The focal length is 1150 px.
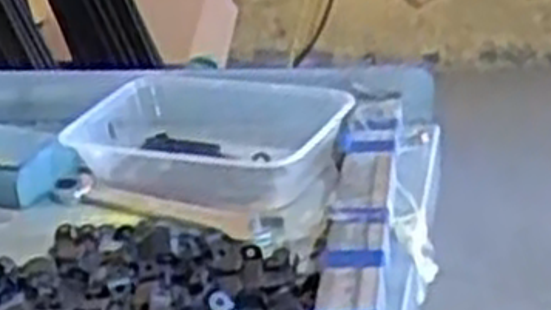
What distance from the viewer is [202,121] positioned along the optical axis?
0.78 meters

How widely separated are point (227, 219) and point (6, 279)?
13.2 cm

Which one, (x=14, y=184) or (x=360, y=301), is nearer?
(x=360, y=301)

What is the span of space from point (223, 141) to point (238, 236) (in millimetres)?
126

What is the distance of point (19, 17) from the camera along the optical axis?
6.308ft

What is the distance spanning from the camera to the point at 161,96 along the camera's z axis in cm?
77.3

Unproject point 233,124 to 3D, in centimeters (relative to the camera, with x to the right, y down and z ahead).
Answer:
(-2.8, -2.1, 76.7)

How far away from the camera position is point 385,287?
1.802ft

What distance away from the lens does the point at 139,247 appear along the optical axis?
2.026 feet

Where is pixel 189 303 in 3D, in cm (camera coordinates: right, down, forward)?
(-4.2, 7.1, 55.6)

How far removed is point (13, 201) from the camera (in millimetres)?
698

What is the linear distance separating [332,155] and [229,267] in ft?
0.42

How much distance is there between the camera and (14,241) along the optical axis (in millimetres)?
658

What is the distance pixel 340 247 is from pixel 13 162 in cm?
22.9

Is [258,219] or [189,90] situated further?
[189,90]

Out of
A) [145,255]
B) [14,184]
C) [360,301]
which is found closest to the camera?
[360,301]

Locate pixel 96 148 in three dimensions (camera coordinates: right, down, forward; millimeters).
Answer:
(-113, -4, 726)

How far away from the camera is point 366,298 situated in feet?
1.77

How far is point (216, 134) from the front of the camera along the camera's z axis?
2.518 ft

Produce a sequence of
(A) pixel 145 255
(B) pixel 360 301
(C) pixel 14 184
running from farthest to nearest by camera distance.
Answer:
(C) pixel 14 184 > (A) pixel 145 255 > (B) pixel 360 301

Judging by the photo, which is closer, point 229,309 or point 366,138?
point 229,309

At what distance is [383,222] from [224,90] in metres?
0.19

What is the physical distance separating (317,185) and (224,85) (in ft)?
0.35
